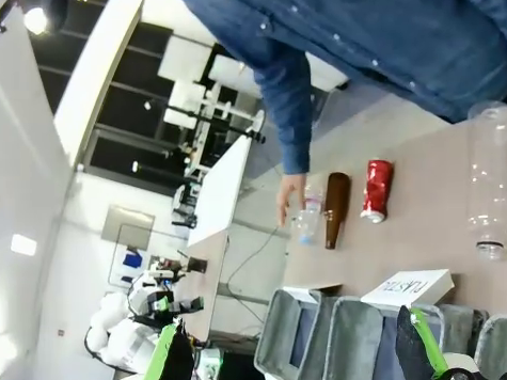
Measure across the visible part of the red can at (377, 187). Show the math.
Real size ≈ 13.7 cm
Edge pixels: (373, 222), (381, 159)
Apparent size = √((381 - 373)² + (222 - 159)²) = 64 px
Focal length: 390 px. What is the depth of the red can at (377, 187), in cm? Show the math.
Depth = focal length · real size / apparent size = 390 · 13.7 / 64 = 83.5 cm
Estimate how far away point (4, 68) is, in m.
2.131
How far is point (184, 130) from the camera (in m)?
5.868
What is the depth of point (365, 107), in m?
2.595
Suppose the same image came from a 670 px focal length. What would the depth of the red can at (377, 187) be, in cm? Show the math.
Depth = focal length · real size / apparent size = 670 · 13.7 / 64 = 143.4 cm
